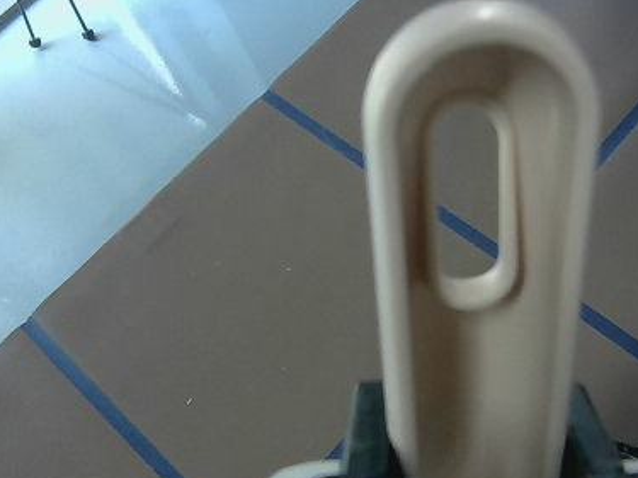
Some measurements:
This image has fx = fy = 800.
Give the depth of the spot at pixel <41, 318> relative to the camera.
Close to 57.4 cm.
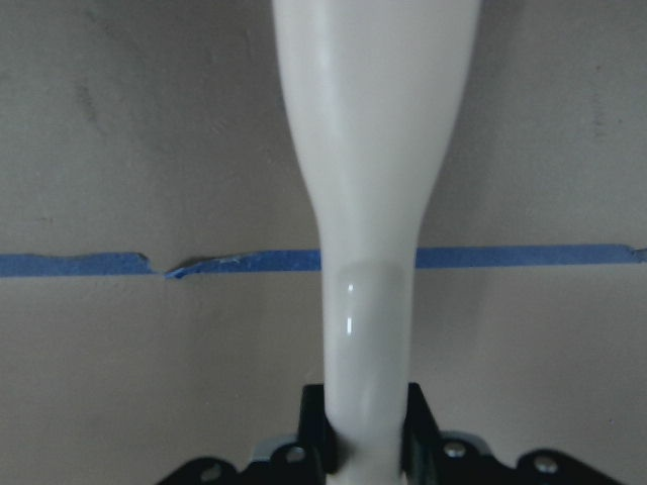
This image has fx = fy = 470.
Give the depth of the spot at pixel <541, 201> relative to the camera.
Close to 17.3 cm.
